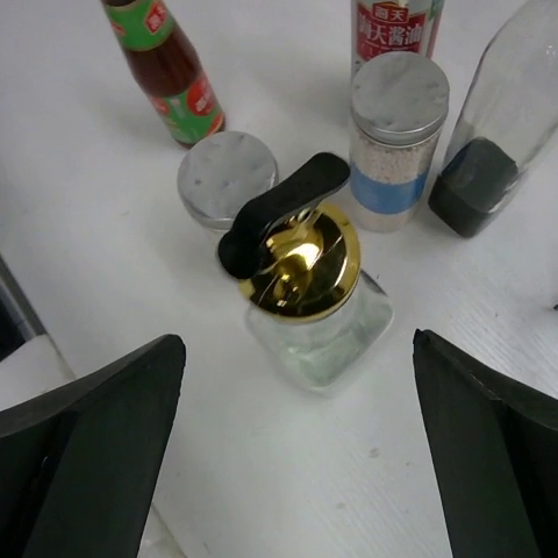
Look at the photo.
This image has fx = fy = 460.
Can you estimate how wide the short silver-lidded jar at pixel (400, 87) actually is?
Options: 0.028 metres | 0.052 metres
-> 0.052 metres
